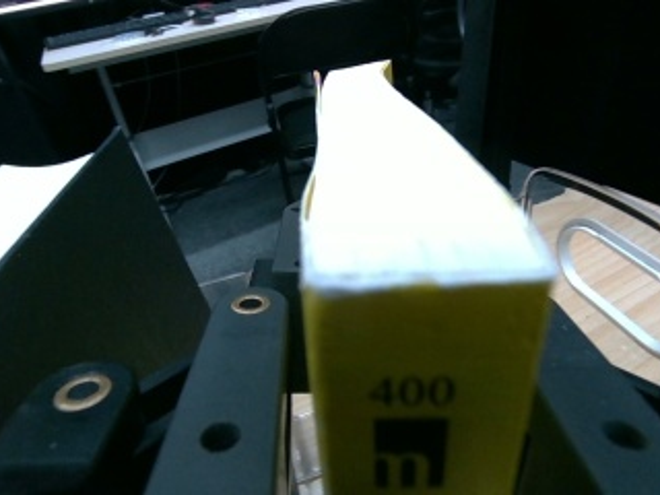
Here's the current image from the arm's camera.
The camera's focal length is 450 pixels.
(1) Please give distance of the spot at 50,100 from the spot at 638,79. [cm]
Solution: 154.8 cm
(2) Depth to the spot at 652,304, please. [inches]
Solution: 13.0 in
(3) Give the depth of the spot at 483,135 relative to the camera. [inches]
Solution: 50.7 in
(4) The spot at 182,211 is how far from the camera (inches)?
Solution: 76.8 in
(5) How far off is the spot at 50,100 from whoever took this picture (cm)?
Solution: 131.7 cm
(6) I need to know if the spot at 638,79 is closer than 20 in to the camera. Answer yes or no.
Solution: no
